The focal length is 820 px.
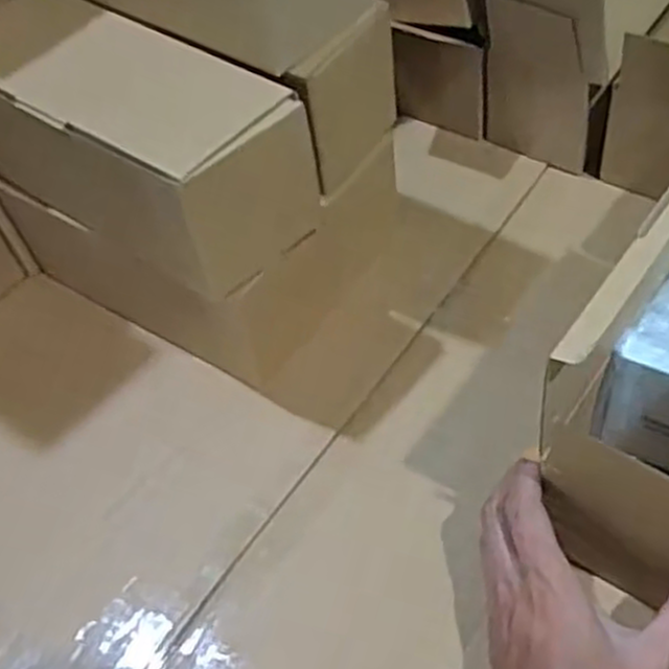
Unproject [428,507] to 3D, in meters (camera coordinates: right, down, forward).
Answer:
(0.060, 0.109, 0.517)

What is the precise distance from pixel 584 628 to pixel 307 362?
11.49 inches

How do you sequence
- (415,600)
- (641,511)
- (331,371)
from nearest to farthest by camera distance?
(641,511), (415,600), (331,371)

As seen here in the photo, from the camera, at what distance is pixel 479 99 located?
2.295ft

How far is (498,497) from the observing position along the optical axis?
0.439 m

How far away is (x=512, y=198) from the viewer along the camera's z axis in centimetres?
68.6

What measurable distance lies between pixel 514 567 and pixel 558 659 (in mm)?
49

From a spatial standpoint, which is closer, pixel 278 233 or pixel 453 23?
pixel 278 233

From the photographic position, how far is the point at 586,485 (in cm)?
44.4

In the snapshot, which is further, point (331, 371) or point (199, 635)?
point (331, 371)

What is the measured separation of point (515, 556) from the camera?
415mm

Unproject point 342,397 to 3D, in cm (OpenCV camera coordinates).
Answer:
(0.8, 4.7, 62.2)

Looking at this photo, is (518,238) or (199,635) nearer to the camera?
(199,635)

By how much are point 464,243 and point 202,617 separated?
339 mm

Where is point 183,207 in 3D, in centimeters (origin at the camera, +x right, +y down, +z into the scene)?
(-7.9, -6.8, 45.4)

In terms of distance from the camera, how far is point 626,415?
0.475 metres

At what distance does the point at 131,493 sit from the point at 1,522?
0.085 metres

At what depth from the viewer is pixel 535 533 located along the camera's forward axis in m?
0.411

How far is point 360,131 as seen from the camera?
0.564 meters

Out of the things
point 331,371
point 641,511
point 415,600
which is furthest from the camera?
point 331,371

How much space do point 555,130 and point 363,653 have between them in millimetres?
437

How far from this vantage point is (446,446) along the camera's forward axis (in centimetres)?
54.1

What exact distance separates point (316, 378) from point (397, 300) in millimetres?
91
